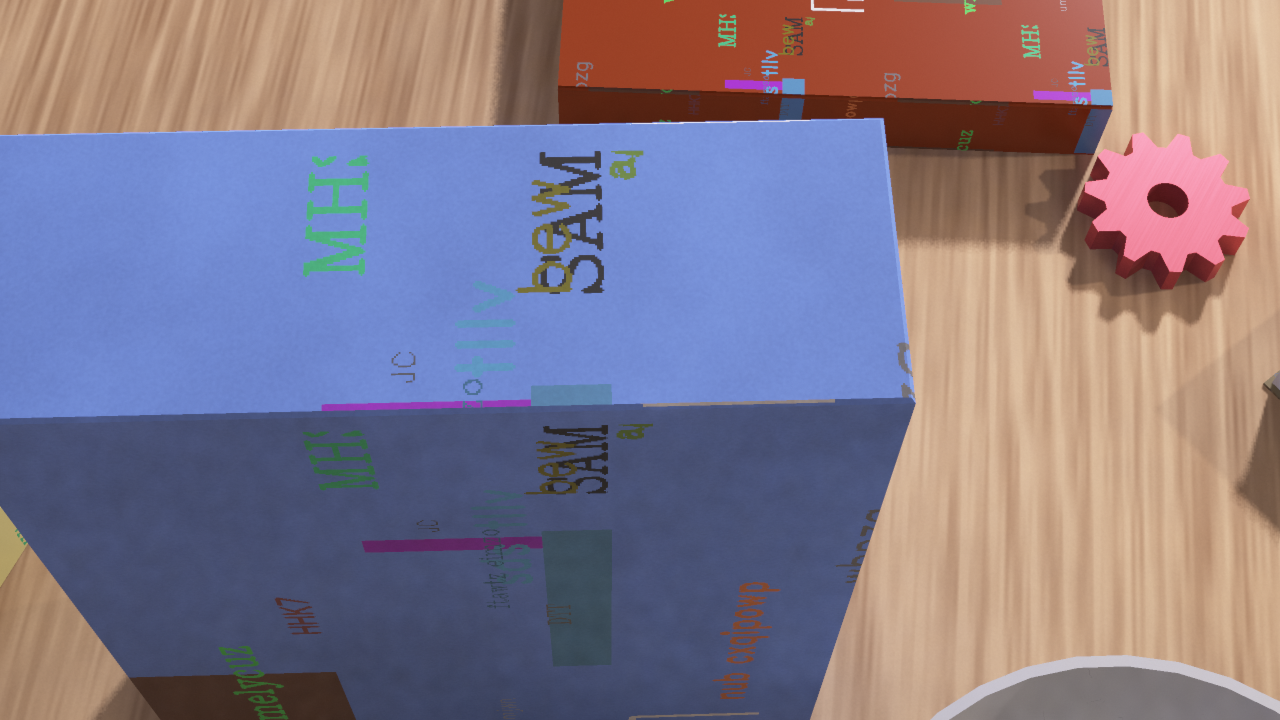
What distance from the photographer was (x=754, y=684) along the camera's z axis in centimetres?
45.4

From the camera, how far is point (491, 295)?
12.72 inches

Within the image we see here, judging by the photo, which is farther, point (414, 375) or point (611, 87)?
point (611, 87)

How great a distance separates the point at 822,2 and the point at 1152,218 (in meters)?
0.126

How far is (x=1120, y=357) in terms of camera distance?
1.867 ft

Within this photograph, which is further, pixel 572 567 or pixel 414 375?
pixel 572 567

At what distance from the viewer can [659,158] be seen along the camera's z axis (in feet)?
1.105

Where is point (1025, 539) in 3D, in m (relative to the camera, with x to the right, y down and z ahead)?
(0.113, 0.053, 0.541)

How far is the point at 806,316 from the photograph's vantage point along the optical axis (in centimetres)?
32.2

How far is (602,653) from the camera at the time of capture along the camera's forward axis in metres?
0.429

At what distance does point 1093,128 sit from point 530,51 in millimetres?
187

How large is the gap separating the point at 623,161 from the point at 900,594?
0.771 ft

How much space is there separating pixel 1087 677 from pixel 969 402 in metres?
0.110

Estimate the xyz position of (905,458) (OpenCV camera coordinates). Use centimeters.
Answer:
(8.0, 3.0, 55.2)

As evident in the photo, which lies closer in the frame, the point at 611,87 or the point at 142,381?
the point at 142,381

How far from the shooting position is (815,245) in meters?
0.329

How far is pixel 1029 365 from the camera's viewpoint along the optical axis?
1.861ft
